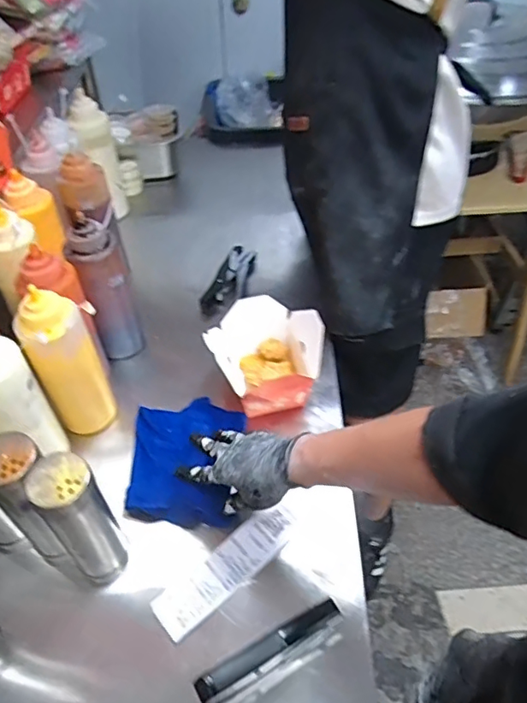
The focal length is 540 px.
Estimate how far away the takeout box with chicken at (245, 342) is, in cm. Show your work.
Opposite edges: (202, 338), (324, 338)
True size ≈ 18.5 cm
Size in the image = 324 - 202 = 122 px
Distance = focal length × true size / size in the image = 540 × 18.5 / 122 = 81.9 cm
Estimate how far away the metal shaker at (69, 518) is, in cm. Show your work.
Opposite edges: (40, 458), (122, 572)
True size ≈ 15.7 cm
Size in the image = √((122 - 40)² + (572 - 458)²) = 140 px
Distance = focal length × true size / size in the image = 540 × 15.7 / 140 = 60.6 cm
